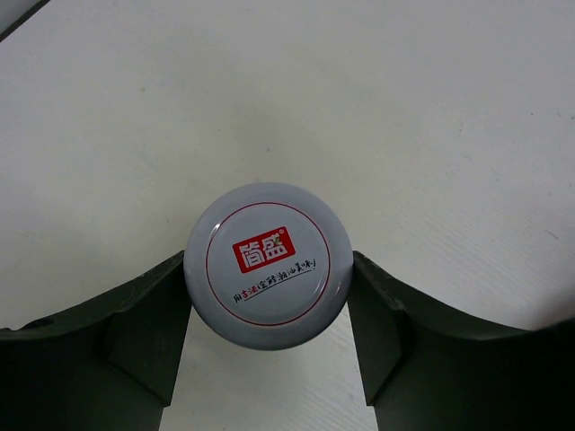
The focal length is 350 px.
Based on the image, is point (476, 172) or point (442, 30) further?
point (442, 30)

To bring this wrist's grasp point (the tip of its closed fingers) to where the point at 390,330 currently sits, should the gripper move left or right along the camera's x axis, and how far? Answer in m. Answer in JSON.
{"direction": "right", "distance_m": 0.031}

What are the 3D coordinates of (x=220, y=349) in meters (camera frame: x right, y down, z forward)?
(-0.035, 0.076, 0.204)

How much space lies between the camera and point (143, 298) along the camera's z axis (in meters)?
0.094

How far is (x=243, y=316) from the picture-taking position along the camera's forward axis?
0.377 ft

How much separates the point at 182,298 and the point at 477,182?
0.219 metres

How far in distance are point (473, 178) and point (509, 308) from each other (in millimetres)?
91

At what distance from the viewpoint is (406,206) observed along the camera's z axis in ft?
0.778

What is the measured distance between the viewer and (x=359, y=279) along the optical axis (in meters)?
0.118

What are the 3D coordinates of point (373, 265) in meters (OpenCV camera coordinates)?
(0.032, 0.016, 0.121)

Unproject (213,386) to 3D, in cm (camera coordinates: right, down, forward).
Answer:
(-3.9, 9.5, 19.9)

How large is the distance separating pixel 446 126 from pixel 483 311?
0.435 feet

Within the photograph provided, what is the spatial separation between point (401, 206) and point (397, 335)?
6.74 inches

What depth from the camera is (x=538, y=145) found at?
260mm

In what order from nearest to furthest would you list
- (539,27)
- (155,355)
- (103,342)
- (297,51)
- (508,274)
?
(103,342), (155,355), (508,274), (297,51), (539,27)

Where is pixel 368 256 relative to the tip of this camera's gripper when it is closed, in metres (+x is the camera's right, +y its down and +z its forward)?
(0.062, 0.007, 0.077)

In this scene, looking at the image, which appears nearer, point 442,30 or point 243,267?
point 243,267

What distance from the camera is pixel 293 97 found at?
25.3 cm

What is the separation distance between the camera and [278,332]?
0.115m

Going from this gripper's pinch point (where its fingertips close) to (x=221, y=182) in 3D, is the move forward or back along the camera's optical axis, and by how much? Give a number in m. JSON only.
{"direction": "forward", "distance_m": 0.082}

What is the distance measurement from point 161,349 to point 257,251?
4.3cm

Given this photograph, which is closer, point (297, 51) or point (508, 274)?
point (508, 274)

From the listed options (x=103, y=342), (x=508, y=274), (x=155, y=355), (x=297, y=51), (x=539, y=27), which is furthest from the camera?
(x=539, y=27)

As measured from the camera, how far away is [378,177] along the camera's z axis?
24.1 cm

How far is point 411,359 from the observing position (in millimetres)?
71

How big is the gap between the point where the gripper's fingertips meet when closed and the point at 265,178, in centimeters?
9.6

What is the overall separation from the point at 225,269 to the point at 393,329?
59mm
